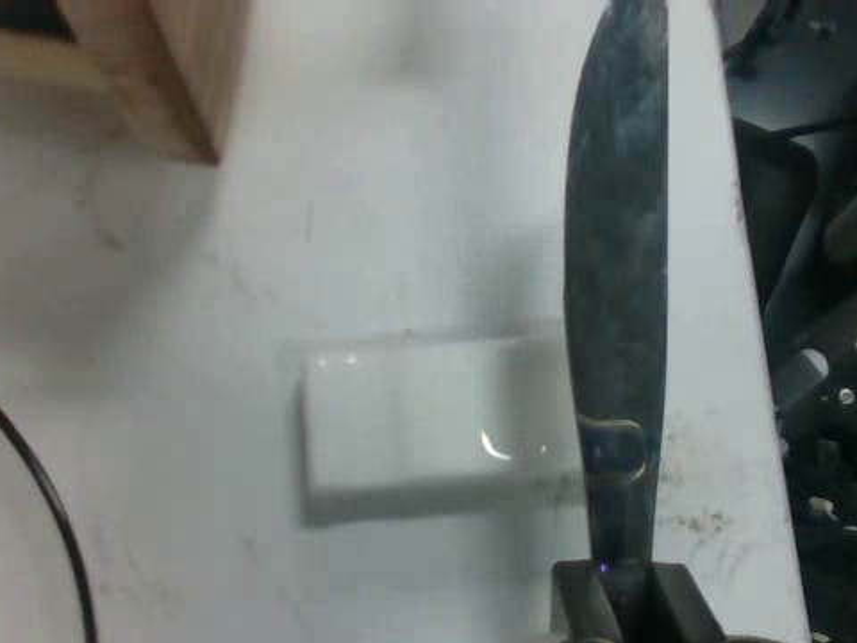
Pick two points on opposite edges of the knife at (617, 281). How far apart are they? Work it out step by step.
True span ≈ 1.7 cm
Edges: (564, 281), (666, 282)
Apparent span = √((666 − 564)² + (282 − 281)²) = 102 px
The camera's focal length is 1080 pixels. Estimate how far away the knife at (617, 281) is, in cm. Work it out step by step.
Distance from the camera = focal length × true span ÷ apparent span = 1080 × 1.7 ÷ 102 = 18.0 cm
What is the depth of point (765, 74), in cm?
68.1
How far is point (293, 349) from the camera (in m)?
0.248
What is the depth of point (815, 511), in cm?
57.4
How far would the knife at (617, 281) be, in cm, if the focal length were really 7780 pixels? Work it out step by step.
Distance from the camera = focal length × true span ÷ apparent span = 7780 × 1.7 ÷ 102 = 129.7 cm
